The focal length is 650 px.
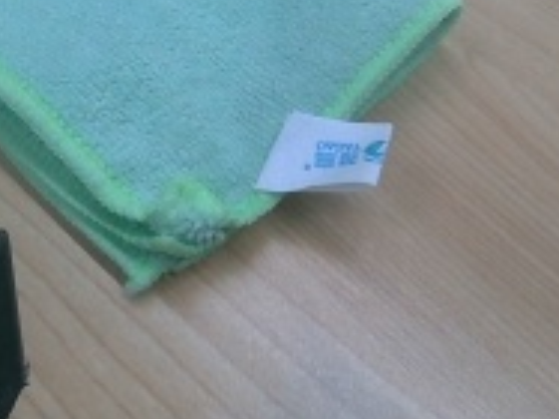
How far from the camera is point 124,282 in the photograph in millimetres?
167

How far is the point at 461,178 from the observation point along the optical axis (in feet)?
0.61

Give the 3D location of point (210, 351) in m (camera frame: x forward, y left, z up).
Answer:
(0.159, 0.017, -0.035)

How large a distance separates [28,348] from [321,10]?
0.390 ft

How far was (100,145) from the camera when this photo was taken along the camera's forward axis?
15.9 centimetres

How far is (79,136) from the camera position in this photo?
6.25 inches

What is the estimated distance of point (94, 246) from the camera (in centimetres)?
17.2

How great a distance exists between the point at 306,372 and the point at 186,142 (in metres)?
0.07

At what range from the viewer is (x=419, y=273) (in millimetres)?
172

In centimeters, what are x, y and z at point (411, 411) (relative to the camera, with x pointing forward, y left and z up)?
(15.5, -3.1, -4.8)

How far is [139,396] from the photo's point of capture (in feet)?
0.50

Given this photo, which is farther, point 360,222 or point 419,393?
point 360,222

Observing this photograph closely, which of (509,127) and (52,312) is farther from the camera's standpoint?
(509,127)

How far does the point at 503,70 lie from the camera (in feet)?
0.68

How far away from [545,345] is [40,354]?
0.412 ft

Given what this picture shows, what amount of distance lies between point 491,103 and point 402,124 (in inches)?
1.18

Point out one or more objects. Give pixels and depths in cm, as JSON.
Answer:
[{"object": "cloth", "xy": [159, 52], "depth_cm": 17.6}]

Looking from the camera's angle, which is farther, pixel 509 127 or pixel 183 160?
pixel 509 127
